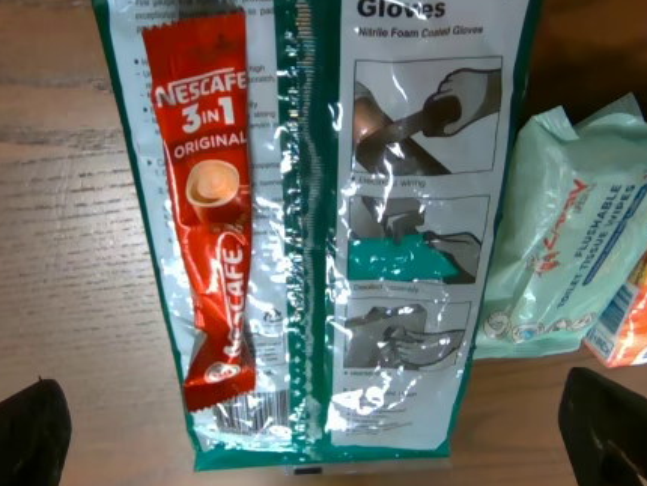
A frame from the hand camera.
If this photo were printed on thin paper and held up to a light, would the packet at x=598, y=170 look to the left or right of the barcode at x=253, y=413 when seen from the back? Left.
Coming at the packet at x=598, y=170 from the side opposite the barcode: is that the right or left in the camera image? Right.
